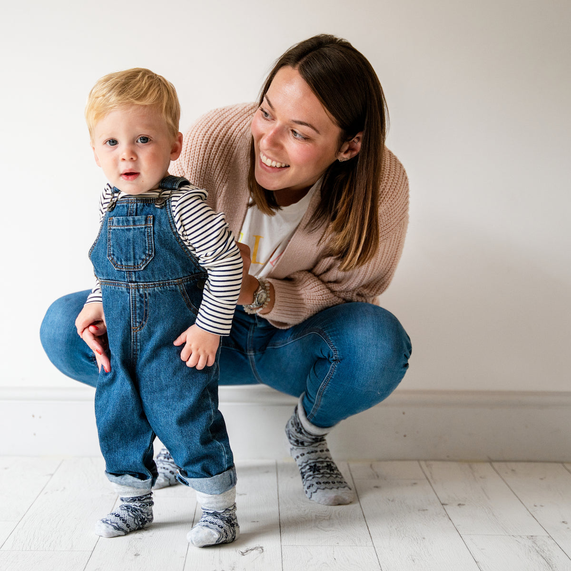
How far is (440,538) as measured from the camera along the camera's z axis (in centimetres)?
121

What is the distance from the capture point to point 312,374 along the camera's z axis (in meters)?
1.35

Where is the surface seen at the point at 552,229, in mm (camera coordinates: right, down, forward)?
(724, -153, 1627)

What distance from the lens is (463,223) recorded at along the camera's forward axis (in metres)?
1.63

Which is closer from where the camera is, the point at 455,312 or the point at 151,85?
the point at 151,85

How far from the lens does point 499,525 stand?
4.21 ft

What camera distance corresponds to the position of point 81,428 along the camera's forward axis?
1.63 m

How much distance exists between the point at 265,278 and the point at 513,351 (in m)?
0.78

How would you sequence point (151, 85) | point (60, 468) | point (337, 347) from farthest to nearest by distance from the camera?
point (60, 468), point (337, 347), point (151, 85)

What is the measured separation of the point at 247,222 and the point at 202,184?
141 millimetres

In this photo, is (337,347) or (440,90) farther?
(440,90)

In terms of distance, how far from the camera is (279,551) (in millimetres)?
1146

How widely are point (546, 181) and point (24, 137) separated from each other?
139 centimetres

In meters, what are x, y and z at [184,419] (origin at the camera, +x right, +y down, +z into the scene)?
(-0.18, 0.24, 1.08)

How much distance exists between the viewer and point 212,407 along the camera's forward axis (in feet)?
3.67

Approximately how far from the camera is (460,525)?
4.18 feet

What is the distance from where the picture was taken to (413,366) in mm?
1692

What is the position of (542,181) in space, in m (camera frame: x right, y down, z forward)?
(0.69, -0.28, 1.60)

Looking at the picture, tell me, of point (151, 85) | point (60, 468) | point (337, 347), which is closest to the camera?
point (151, 85)

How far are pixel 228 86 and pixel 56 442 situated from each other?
3.47 feet

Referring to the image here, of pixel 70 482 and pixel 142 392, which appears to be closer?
pixel 142 392

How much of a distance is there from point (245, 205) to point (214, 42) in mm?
488

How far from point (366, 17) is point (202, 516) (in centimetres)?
125
